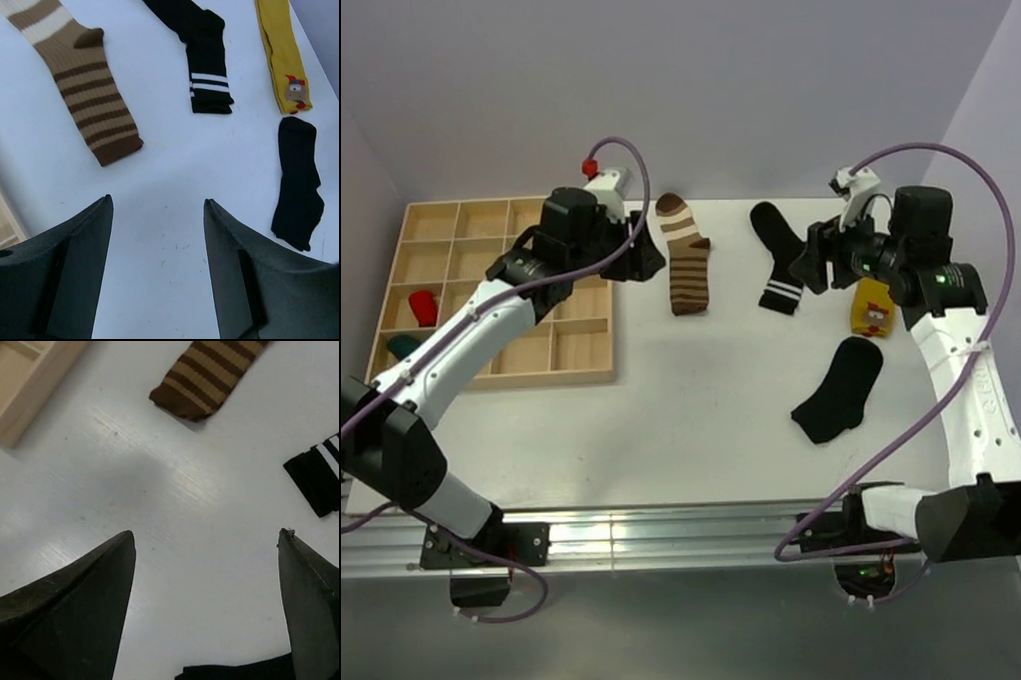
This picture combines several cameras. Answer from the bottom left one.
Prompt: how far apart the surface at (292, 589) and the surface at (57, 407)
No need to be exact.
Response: About 45 centimeters

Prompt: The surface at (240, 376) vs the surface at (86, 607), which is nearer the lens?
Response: The surface at (86, 607)

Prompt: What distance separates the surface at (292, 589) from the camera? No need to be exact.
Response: About 12 centimeters

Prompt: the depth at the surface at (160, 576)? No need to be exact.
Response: About 44 centimeters

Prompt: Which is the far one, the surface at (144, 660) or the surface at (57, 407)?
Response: The surface at (57, 407)

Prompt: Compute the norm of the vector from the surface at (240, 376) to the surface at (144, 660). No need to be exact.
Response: About 34 centimeters

